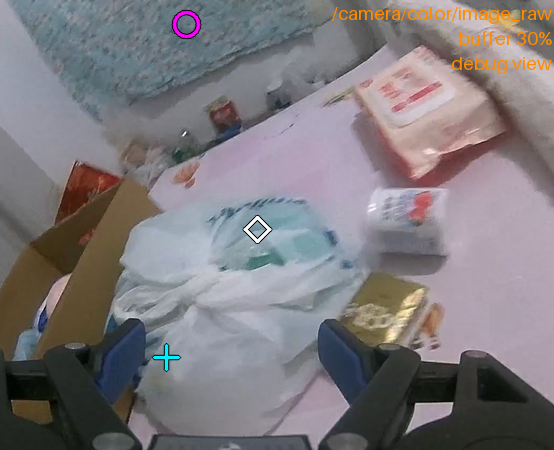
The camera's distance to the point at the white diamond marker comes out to 0.3 m.
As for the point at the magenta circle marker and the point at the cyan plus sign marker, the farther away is the point at the magenta circle marker.
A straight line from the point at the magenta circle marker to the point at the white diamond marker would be 1.7 m long.
